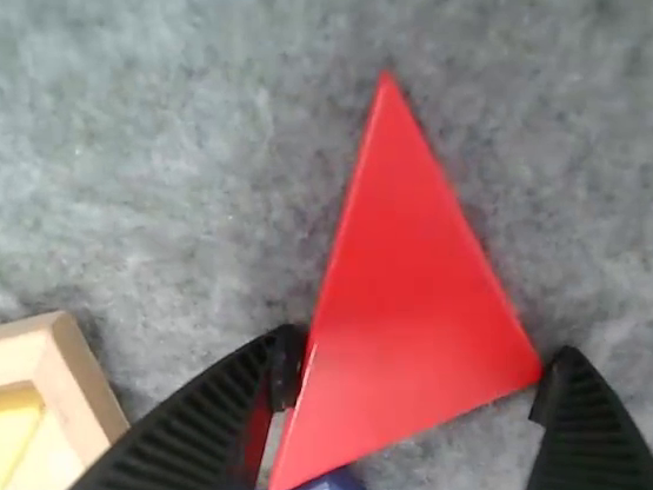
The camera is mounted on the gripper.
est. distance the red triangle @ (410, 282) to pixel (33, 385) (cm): 8.8
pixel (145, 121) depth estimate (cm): 10.3
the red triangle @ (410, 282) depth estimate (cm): 10.8
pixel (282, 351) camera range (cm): 10.9
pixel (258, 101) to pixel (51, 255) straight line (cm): 5.7
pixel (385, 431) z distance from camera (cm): 11.8
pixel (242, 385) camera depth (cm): 10.3
